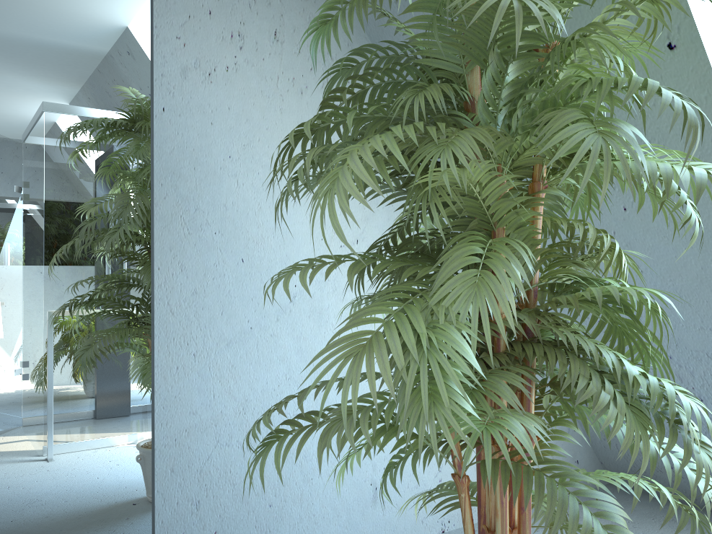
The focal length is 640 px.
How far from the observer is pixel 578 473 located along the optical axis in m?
1.11

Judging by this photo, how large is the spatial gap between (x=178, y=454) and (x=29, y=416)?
17.4 inches

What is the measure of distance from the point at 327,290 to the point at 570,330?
4.02 ft

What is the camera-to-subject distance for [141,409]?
1930 mm

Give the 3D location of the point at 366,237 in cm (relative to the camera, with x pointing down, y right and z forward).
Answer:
(-11, 4, 238)

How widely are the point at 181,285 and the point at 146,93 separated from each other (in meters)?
0.60

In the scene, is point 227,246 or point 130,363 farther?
point 227,246

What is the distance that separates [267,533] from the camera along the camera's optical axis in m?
2.13

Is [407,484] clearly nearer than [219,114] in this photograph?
No

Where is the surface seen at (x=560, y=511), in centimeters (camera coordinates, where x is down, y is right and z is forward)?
(39, 33, 103)

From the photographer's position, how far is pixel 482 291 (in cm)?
97

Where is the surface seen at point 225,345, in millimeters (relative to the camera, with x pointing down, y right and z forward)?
(252, -421, 2065)

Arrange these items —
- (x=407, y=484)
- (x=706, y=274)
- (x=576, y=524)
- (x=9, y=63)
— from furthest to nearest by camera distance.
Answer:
(x=407, y=484) > (x=706, y=274) > (x=9, y=63) > (x=576, y=524)

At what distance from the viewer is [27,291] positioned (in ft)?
5.80

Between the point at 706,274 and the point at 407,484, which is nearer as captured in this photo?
the point at 706,274

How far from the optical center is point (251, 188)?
2.13 metres

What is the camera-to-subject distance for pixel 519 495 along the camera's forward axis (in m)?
1.24

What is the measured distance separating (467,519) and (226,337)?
1071 mm

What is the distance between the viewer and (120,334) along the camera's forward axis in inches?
74.8

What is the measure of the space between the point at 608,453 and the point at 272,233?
197 centimetres

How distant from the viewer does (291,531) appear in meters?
2.18

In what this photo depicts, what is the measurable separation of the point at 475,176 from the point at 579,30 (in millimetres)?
285

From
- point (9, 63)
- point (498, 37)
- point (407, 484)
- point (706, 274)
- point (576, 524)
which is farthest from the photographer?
point (407, 484)
